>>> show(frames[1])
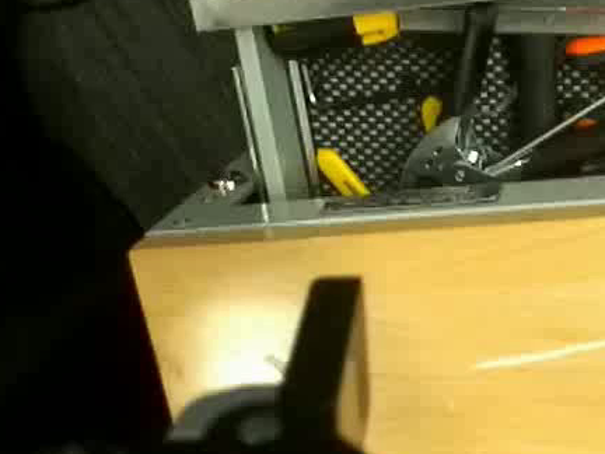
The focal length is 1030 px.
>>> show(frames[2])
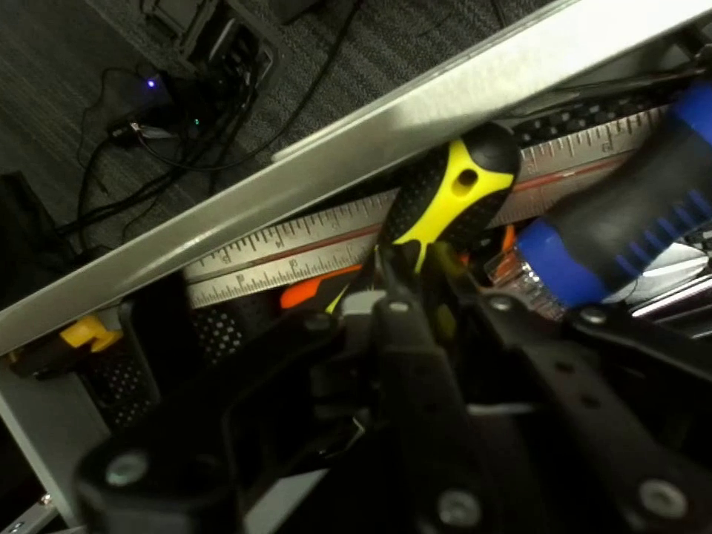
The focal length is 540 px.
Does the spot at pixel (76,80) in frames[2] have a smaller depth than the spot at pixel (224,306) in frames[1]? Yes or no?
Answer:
No.
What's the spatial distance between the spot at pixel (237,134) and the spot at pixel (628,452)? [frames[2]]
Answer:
119.4 centimeters.
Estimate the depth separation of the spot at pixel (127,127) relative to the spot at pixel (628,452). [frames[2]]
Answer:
118.0 centimeters.
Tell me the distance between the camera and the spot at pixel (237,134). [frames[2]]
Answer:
118.9 centimeters.
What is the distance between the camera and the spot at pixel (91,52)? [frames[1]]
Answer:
165.2 centimeters.
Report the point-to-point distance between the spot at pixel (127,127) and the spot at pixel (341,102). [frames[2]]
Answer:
52.5 centimeters.
